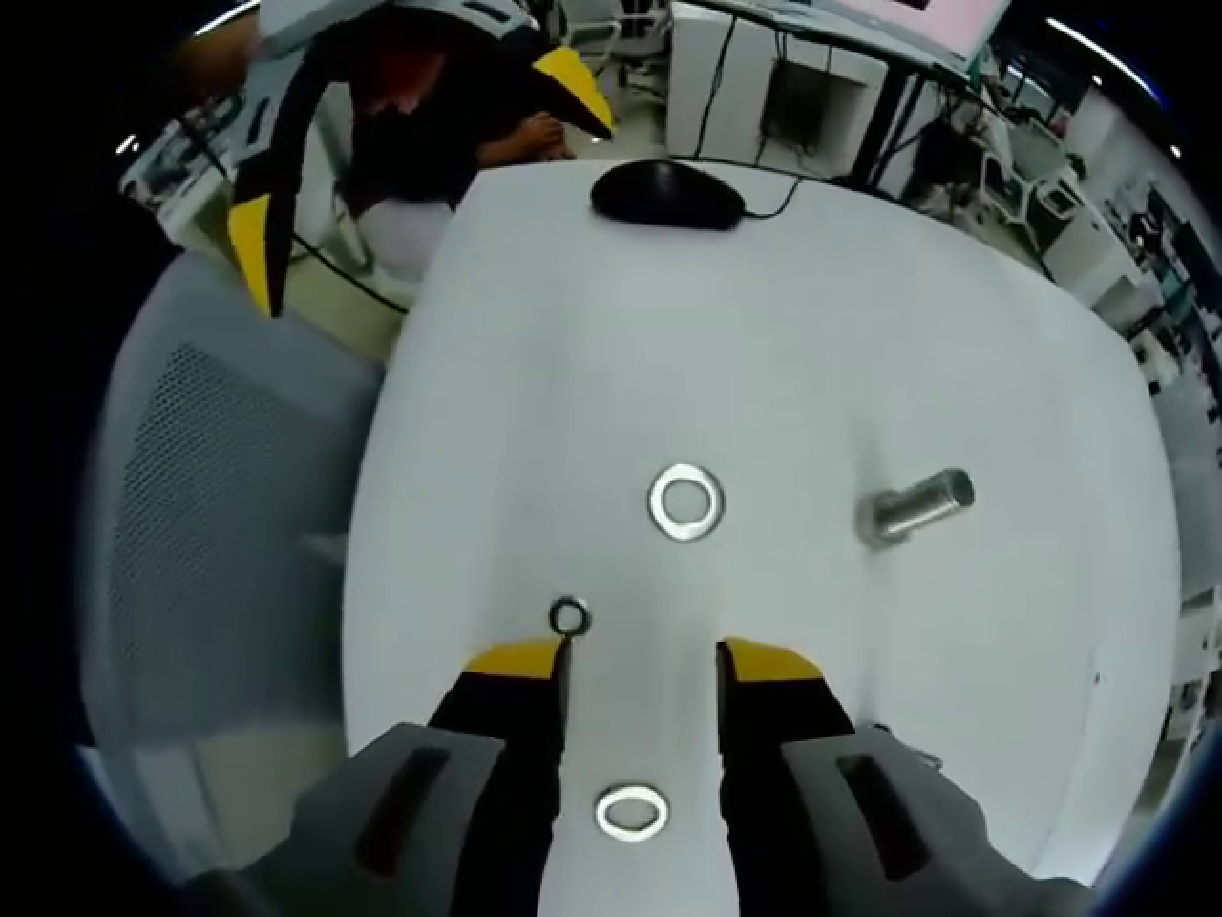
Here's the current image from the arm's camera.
To pick up the small washer at [676, 530], how wide is it across? -> 3.4 cm
I want the one farther from the camera, the black mouse at [659, 191] or the small washer at [676, 530]. -> The black mouse
